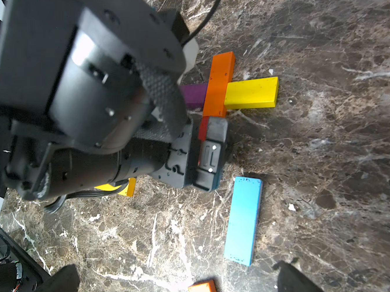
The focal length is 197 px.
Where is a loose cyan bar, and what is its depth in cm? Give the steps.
Pixel: (243, 219)
Edges: (229, 218), (256, 223)
Apparent span = sqrt((256 - 229)**2 + (223 - 218)**2) = 27 px
Real span ~ 2.9 cm
Distance = focal length * real span / apparent span = 197 * 2.9 / 27 = 21.2 cm
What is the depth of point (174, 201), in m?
0.285
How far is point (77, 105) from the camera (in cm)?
8.5
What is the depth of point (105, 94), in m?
0.082
